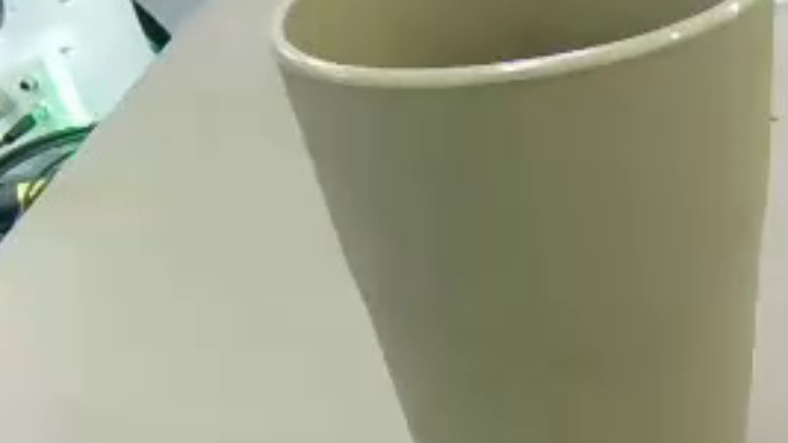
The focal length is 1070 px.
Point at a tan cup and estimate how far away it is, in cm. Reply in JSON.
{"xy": [529, 93], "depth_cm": 14.3}
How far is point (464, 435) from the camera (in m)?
0.193
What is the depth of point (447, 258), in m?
0.164
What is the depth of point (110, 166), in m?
0.531
